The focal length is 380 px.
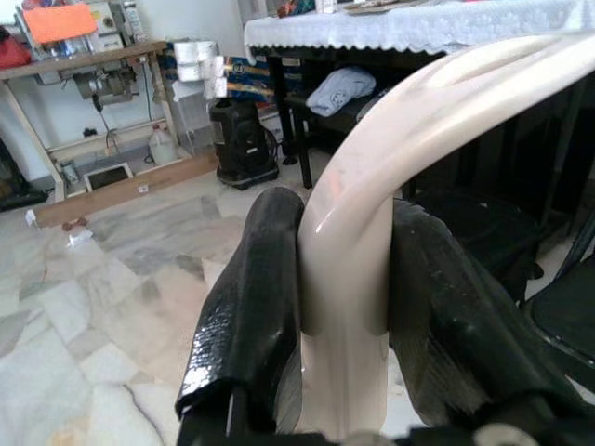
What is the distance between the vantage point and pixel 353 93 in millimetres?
1355

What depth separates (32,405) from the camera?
995mm

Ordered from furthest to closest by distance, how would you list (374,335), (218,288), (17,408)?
1. (17,408)
2. (374,335)
3. (218,288)

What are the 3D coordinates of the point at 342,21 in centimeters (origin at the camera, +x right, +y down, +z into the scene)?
(15.7, -66.0, 126.7)

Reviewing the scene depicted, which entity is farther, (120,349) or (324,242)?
(120,349)

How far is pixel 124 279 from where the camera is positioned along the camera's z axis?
1395 mm

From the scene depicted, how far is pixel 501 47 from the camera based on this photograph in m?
0.067

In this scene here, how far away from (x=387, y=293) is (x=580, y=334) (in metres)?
0.588

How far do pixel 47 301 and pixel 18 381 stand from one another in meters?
0.339

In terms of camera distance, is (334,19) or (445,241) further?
(334,19)

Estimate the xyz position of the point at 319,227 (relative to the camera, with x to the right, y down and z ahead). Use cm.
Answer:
(0.4, 0.2, 6.7)

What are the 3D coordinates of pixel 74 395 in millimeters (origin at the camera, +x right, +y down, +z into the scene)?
(-592, 478, 1002)

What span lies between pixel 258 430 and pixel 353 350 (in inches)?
1.15

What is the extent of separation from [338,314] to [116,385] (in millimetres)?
1141

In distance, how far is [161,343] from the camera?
1.108m

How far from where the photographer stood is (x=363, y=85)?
1354mm

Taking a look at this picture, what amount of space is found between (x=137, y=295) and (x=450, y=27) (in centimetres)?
126.9

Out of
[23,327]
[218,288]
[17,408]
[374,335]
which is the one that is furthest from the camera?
[23,327]

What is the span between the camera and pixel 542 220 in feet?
3.400

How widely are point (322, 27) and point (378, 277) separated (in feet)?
4.785

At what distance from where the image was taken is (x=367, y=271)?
0.231 feet

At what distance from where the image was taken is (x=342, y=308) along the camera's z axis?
7.4 centimetres
